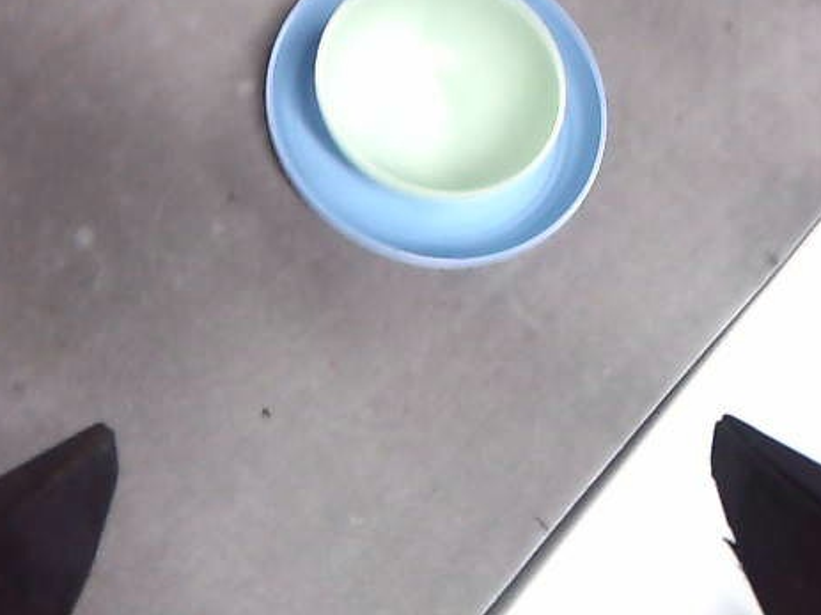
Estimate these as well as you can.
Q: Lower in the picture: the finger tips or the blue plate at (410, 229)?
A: the finger tips
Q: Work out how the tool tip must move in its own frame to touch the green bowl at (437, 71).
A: 1.1 cm to the right, 0.0 cm up and 39.6 cm forward
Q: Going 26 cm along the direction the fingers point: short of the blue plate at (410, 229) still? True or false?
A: true
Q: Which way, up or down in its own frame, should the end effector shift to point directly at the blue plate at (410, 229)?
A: down
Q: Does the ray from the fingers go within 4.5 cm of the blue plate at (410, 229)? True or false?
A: false
